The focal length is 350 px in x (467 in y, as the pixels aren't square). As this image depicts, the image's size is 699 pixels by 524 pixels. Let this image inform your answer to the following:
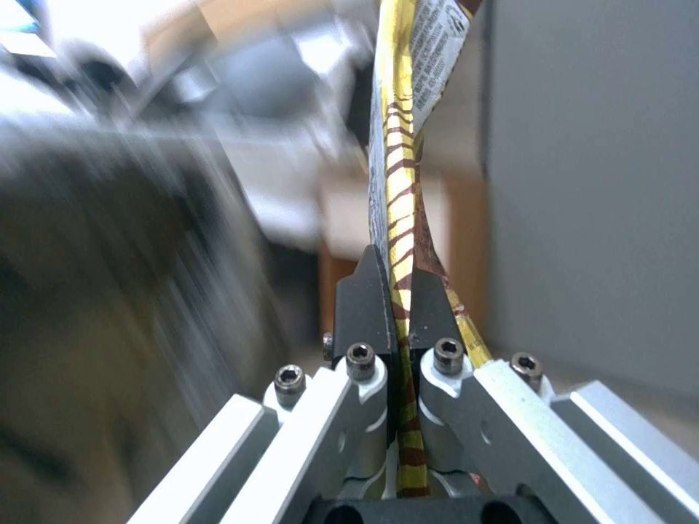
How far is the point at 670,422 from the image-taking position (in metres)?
0.862

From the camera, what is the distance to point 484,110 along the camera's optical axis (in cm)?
103.6

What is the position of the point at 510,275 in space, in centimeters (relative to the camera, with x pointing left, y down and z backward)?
(-47.4, 3.5, -106.5)

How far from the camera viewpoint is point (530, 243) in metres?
1.012

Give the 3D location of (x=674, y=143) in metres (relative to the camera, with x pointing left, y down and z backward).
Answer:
(-0.708, -0.191, -0.776)

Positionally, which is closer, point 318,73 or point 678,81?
point 678,81

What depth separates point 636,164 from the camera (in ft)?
2.706

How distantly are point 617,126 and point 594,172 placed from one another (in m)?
0.090

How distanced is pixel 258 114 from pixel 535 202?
2.549 feet

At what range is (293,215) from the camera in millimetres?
934

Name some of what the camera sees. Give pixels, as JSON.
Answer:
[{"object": "thin strip", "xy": [401, 183]}]

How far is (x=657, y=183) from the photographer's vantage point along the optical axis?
0.806 meters

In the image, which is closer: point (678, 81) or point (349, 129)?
point (678, 81)

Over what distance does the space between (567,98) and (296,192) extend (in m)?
0.717

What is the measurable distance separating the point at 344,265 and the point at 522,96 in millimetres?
598

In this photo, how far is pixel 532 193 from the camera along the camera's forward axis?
986 millimetres

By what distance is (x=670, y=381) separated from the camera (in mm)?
854
